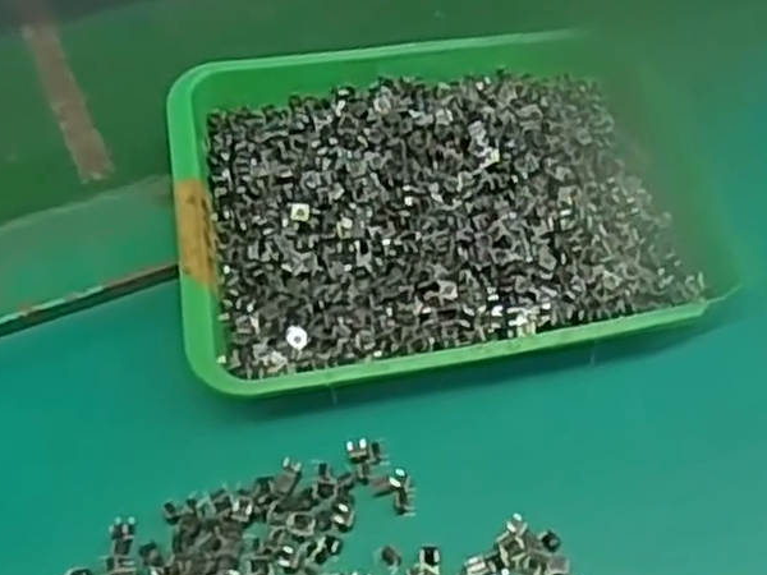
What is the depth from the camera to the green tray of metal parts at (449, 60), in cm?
40.2
